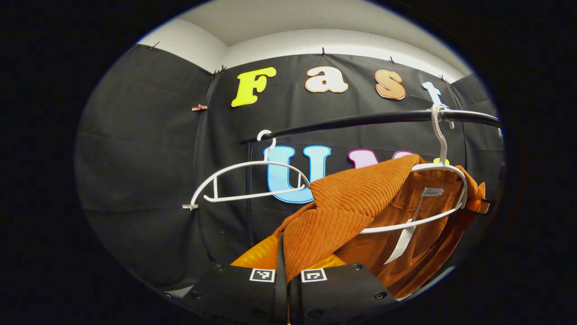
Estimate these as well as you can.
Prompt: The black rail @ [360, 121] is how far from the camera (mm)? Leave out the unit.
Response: 189

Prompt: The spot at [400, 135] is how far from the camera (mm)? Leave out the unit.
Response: 537

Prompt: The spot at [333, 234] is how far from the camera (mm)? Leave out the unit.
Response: 95

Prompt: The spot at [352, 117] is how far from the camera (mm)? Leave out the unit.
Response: 196

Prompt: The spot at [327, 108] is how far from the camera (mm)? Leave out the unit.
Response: 649

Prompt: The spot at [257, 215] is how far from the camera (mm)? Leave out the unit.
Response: 723

